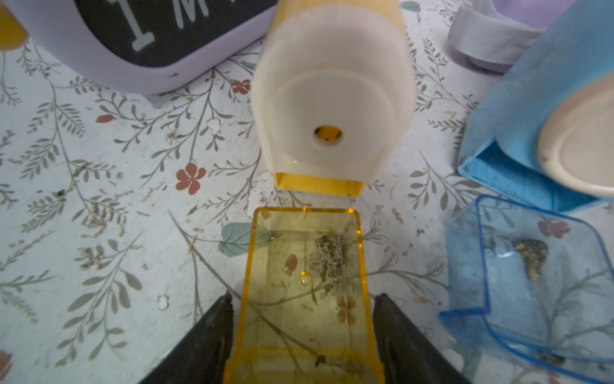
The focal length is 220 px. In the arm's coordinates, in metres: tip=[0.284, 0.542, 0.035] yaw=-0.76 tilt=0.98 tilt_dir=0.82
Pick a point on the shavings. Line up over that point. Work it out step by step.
Shavings: pixel (327, 256)
Spot straight below the gripper: (305, 311)
Gap right in the image ≈ 0.011 m
Gap up in the image ≈ 0.024 m
Image right, in the arm's axes = (cos(yaw), sin(yaw)) = (cos(-0.76), sin(-0.76)) = (0.725, -0.689)
Image up, in the arm's axes = (-sin(yaw), cos(yaw)) = (0.689, 0.725)
Move = gap right · image right + gap up · image up = 0.011 · (0.725, -0.689) + 0.024 · (0.689, 0.725) = (0.025, 0.010) m
Goal = tip + move = (0.284, 0.542) + (0.025, 0.010) = (0.309, 0.552) m
Distance to move = √(0.025² + 0.010²) = 0.027 m
Lined up already (within 0.02 m)? 0.027 ≥ 0.02, so no
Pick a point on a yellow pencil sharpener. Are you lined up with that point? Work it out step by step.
Yellow pencil sharpener: pixel (332, 100)
Spot straight below the gripper: (305, 311)
Gap right in the image ≈ 0.007 m
Gap up in the image ≈ 0.041 m
Image right, in the arm's axes = (cos(yaw), sin(yaw)) = (cos(-0.76), sin(-0.76)) = (0.725, -0.689)
Image up, in the arm's axes = (-sin(yaw), cos(yaw)) = (0.689, 0.725)
Move = gap right · image right + gap up · image up = 0.007 · (0.725, -0.689) + 0.041 · (0.689, 0.725) = (0.033, 0.025) m
Goal = tip + move = (0.284, 0.542) + (0.033, 0.025) = (0.317, 0.567) m
Distance to move = √(0.033² + 0.025²) = 0.041 m
Lined up (within 0.02 m)? 0.041 ≥ 0.02, so no
